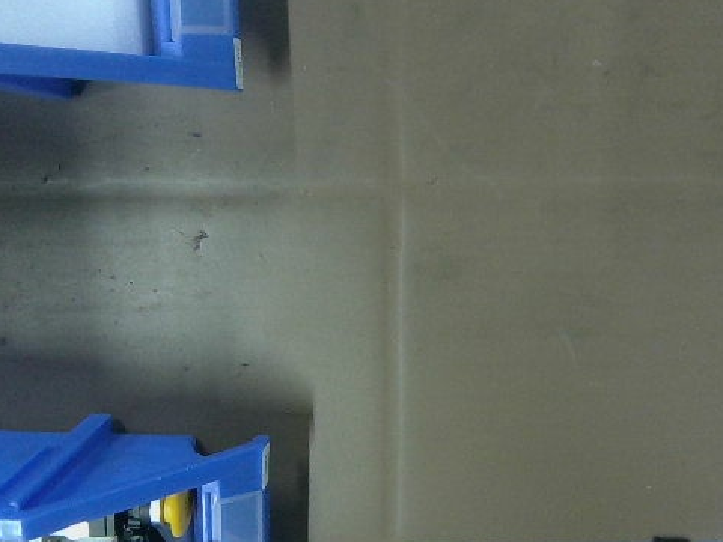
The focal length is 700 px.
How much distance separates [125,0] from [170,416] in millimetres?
245

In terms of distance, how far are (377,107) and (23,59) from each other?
0.620ft

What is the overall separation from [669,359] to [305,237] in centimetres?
24.1

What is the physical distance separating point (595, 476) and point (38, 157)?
0.399 meters

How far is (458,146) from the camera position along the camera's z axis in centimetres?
41.5

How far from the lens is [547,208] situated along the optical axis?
16.52 inches

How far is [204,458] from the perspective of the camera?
0.377 metres

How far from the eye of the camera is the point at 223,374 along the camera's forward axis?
0.439 m

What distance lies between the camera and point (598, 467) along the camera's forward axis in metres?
0.444

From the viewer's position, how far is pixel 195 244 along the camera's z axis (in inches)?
16.80

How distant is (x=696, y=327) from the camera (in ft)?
1.408

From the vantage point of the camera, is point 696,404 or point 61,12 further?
point 696,404

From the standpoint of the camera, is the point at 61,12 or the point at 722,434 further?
the point at 722,434

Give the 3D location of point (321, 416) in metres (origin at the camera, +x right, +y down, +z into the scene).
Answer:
(-0.025, 0.093, 0.442)

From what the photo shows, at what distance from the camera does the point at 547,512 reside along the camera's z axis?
0.450 meters

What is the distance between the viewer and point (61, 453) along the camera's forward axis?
382mm

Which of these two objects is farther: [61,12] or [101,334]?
[101,334]

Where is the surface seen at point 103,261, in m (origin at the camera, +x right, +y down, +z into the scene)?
(-0.157, -0.006, 0.429)

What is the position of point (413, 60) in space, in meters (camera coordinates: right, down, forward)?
(0.030, -0.121, 0.409)

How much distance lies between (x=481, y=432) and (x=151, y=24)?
30.9cm

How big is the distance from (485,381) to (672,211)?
0.505 ft
